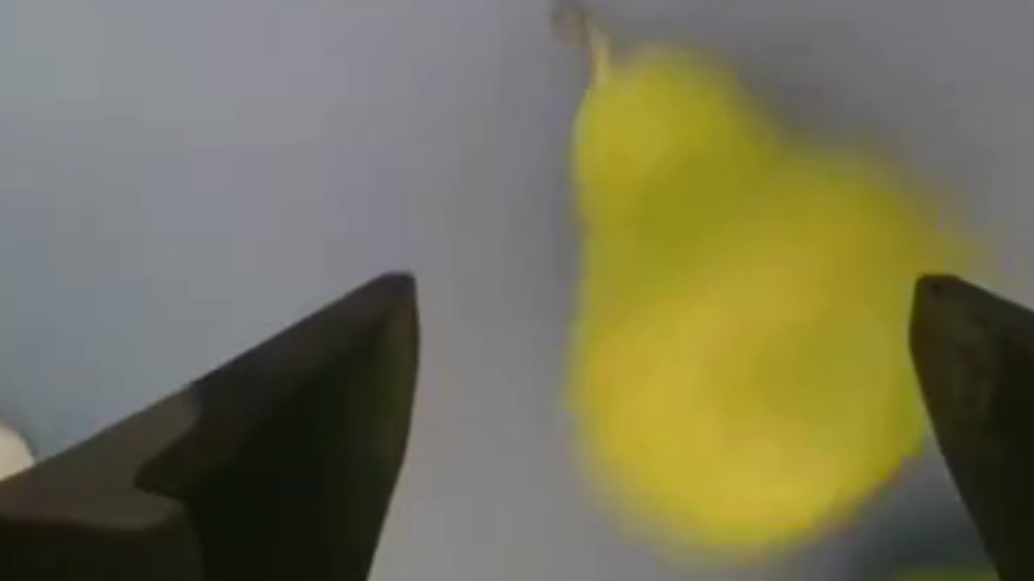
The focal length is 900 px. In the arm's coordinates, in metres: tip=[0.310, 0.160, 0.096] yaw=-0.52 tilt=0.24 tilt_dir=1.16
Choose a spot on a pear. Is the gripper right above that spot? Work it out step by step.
Pear: at (729, 309)
Going straight down, the gripper lands at: (665, 255)
Offset right in the picture: about 0.010 m
Offset up in the picture: about -0.008 m
Picture right, in the arm's axes = (cos(yaw), sin(yaw)) = (cos(-0.52), sin(-0.52)) = (0.868, -0.497)
Picture up, in the arm's axes = (-sin(yaw), cos(yaw)) = (0.497, 0.868)
Move = offset right * picture right + offset up * picture up = 0.010 * (0.868, -0.497) + (-0.008) * (0.497, 0.868) = (0.005, -0.012) m
Target = tip + move = (0.310, 0.160) + (0.005, -0.012) = (0.315, 0.148) m
Length of the move = sqrt(0.005^2 + (-0.012)^2) = 0.013 m
Lined up (within 0.02 m)? 0.013 < 0.02, so yes
